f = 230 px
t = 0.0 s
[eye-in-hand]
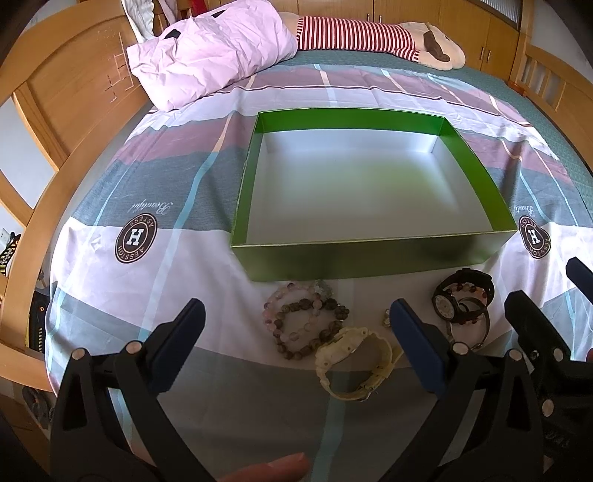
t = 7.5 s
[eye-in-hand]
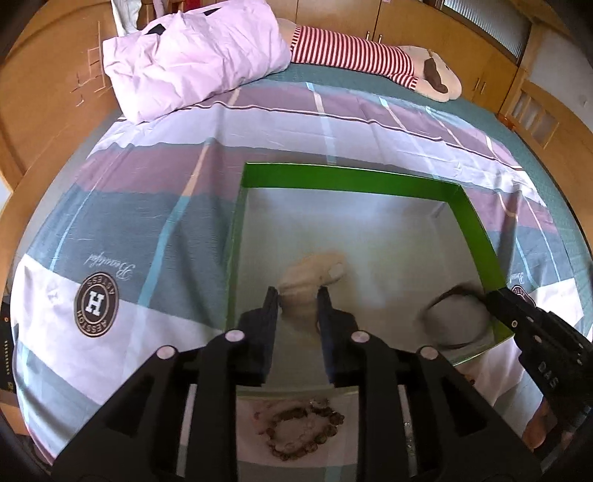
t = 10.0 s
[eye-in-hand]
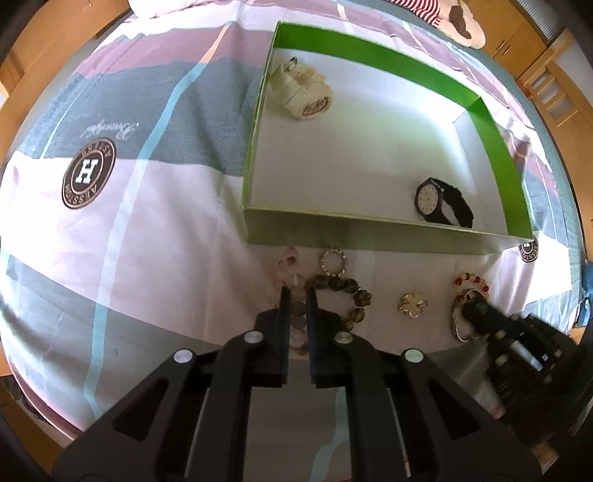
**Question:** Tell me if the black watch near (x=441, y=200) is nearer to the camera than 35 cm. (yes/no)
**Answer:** Yes.

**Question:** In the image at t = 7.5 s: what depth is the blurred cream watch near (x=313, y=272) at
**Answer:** 11.0 cm.

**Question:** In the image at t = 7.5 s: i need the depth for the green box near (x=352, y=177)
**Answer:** 23.8 cm.

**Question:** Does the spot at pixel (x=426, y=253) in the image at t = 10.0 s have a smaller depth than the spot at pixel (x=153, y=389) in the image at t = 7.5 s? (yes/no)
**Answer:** No.

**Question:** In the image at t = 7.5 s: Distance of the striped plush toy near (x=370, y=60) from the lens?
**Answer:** 68.7 cm.

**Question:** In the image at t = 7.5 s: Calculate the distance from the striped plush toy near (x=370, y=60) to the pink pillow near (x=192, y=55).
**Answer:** 69.5 cm.

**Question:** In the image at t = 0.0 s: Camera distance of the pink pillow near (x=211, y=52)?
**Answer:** 44.1 cm.

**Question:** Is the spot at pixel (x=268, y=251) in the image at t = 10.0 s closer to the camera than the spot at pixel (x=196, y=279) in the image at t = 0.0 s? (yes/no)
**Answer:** Yes.

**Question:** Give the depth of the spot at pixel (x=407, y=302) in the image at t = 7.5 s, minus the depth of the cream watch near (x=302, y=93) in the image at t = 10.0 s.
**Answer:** 6.2 cm.

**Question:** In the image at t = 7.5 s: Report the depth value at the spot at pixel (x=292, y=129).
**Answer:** 39.3 cm.

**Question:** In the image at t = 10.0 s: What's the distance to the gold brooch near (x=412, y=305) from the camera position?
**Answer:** 17.1 cm.

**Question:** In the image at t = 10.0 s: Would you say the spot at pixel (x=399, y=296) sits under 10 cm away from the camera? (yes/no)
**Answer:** No.

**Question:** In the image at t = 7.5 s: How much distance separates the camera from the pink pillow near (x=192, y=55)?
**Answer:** 36.4 cm.

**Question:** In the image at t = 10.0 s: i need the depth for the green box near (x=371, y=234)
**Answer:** 13.2 cm.

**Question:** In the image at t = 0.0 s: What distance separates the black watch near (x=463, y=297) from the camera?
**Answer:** 19.3 cm.

